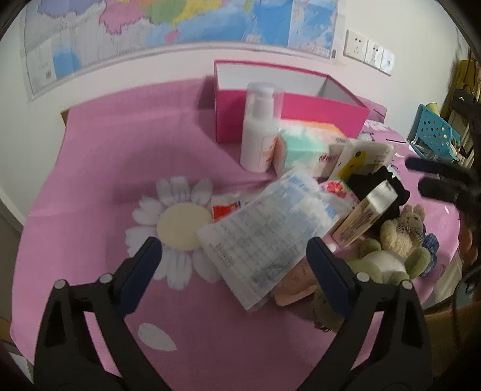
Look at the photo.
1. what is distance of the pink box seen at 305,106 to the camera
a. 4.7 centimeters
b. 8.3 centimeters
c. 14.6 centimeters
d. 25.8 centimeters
d
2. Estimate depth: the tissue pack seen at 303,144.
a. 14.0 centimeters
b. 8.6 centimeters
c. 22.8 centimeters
c
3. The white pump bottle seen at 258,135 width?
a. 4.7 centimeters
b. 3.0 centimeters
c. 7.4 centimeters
a
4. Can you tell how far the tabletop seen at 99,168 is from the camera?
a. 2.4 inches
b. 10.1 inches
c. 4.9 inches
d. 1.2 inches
b
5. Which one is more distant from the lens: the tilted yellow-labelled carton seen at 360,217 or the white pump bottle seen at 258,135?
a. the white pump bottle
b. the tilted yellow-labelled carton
a
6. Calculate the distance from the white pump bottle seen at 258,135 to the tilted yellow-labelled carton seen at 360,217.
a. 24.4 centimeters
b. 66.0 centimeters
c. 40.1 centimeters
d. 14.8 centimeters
d
